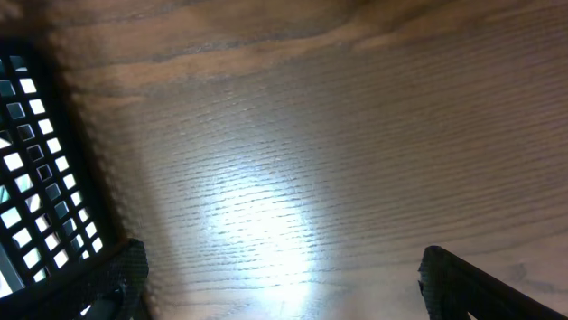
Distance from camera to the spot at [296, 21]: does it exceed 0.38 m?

no

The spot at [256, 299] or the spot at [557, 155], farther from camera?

The spot at [256, 299] is further away.

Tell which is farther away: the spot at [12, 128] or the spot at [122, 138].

It's the spot at [122, 138].

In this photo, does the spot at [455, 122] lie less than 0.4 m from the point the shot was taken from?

yes

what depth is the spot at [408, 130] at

I'd say 0.195 m.

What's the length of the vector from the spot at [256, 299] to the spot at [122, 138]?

The distance is about 0.166 m.

